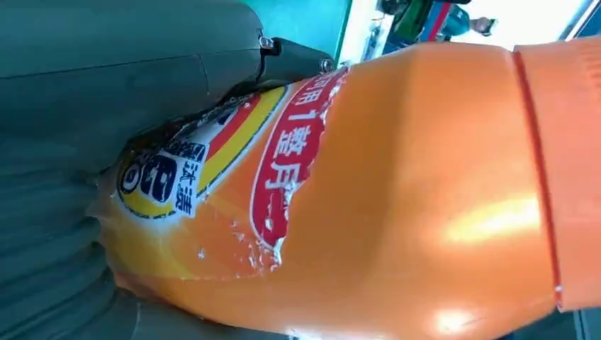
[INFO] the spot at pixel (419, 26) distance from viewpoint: 1775 millimeters
